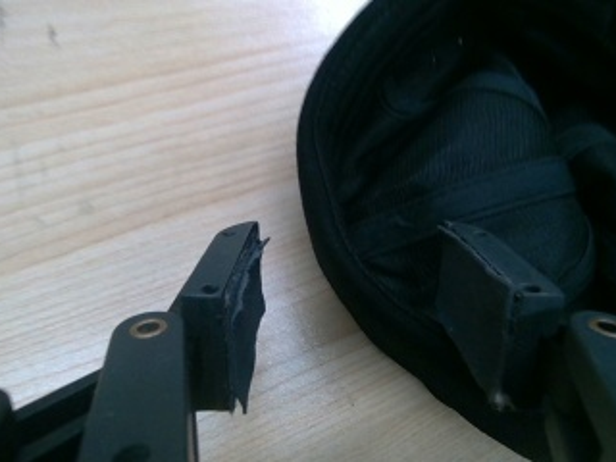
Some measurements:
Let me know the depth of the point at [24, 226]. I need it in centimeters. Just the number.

14.4

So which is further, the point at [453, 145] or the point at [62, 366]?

point at [453, 145]

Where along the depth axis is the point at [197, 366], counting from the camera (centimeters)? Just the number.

7.3

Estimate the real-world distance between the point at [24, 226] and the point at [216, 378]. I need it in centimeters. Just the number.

11.3

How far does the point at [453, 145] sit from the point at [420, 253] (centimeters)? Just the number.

4.4

